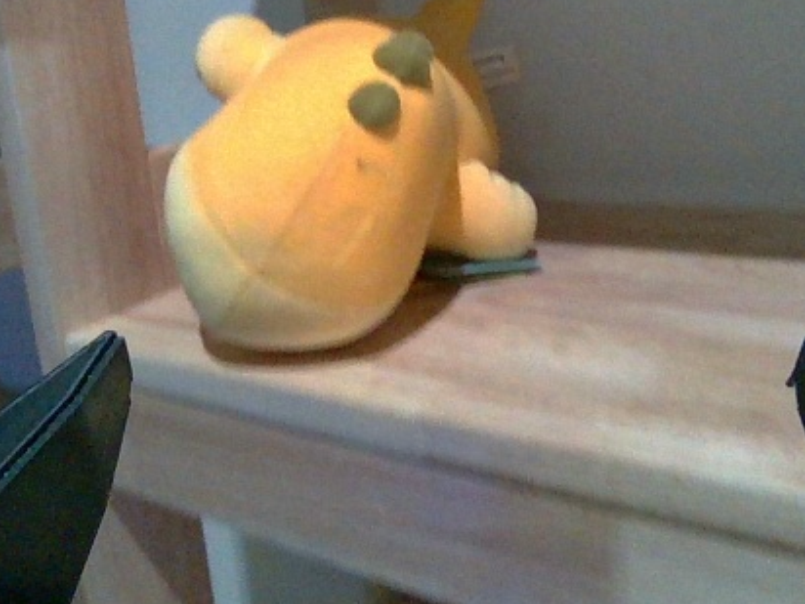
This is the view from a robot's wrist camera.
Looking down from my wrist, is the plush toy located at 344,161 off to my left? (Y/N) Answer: Y
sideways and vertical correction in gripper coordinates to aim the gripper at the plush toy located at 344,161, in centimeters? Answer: 2.6 cm to the left / 5.5 cm down
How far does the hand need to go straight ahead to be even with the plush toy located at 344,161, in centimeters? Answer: 16.0 cm
